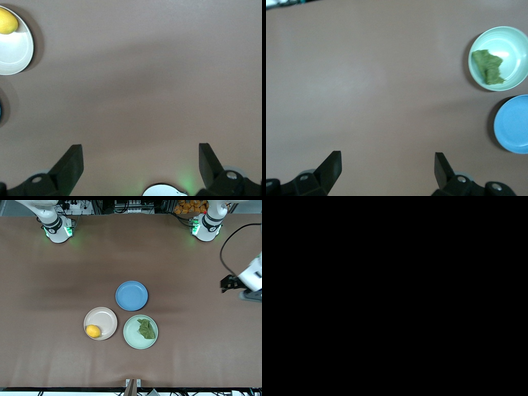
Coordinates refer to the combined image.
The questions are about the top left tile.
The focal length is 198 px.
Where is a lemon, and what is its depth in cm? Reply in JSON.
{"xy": [2, 20], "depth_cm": 49.4}
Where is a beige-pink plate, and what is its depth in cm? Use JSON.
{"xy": [10, 53], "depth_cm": 57.3}
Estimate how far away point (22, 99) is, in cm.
62.4
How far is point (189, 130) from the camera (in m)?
0.62
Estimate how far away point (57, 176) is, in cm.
11.2
